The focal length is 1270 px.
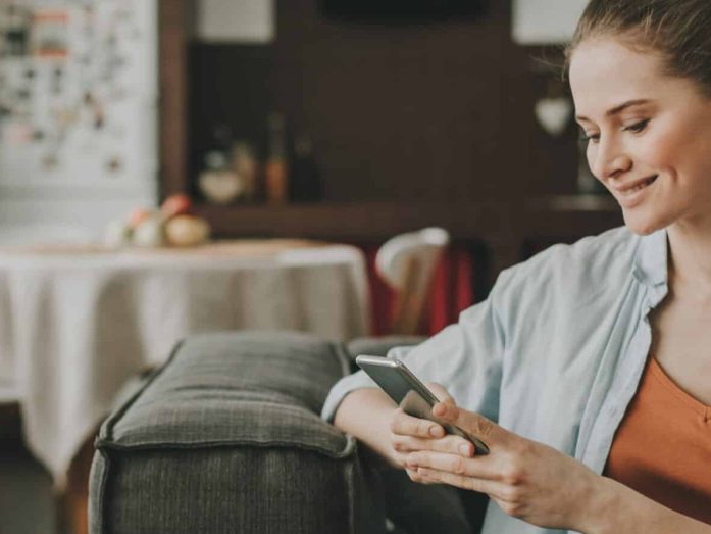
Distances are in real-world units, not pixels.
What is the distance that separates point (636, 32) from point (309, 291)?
2006 millimetres

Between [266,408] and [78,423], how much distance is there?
5.85 feet

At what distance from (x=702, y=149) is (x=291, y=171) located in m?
3.84

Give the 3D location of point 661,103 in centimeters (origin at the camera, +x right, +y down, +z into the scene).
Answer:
(29, -16, 123)

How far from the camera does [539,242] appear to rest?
182 inches

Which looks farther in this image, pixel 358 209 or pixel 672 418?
pixel 358 209

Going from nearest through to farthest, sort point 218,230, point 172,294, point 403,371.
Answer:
point 403,371 < point 172,294 < point 218,230

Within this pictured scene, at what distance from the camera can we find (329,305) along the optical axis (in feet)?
10.5

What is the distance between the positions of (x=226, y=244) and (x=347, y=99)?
147 cm

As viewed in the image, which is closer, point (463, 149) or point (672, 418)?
point (672, 418)

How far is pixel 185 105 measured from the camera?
4.58 metres

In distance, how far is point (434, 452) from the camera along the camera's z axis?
3.96 feet

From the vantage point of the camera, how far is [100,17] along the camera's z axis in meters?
4.63

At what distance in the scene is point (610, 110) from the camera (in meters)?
1.23

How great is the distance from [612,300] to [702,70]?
28cm

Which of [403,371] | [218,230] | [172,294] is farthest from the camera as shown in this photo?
[218,230]

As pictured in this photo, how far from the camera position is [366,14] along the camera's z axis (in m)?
4.92

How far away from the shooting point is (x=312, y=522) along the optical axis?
4.11 ft

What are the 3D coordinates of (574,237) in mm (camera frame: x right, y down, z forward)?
(775, -105, 4526)

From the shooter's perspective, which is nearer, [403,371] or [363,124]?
[403,371]

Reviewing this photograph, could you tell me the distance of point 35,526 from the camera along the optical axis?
3478 millimetres

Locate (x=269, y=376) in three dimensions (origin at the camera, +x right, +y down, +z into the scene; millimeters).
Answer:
(-105, 134, 1556)

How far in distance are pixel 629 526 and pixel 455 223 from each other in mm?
3391
